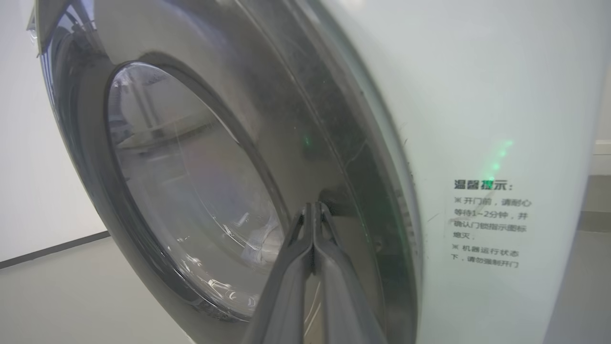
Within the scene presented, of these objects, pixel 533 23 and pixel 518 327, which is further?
pixel 518 327

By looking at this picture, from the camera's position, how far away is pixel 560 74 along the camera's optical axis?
2.61 inches

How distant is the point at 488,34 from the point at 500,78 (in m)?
0.015

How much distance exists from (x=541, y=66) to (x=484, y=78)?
0.049 feet

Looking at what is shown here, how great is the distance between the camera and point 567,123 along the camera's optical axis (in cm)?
6.9

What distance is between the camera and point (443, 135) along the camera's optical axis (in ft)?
0.277

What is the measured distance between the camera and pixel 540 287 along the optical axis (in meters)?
0.087

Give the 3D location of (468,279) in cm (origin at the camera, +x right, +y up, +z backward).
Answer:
(7.0, -4.6, -10.0)

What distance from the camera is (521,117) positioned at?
2.91 inches

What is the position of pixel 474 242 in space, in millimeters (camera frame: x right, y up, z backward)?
(68, -28, -93)

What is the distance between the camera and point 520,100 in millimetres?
73

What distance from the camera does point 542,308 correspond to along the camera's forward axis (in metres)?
0.089

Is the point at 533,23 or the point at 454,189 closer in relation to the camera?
the point at 533,23

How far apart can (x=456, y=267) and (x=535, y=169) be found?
0.163 ft

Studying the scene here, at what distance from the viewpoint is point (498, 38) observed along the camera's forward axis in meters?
0.071

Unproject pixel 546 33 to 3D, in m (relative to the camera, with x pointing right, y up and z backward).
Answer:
(0.071, 0.042, -0.065)

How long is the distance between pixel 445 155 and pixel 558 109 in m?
0.034

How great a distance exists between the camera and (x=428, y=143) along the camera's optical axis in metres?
0.086

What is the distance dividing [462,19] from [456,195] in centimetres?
6.1
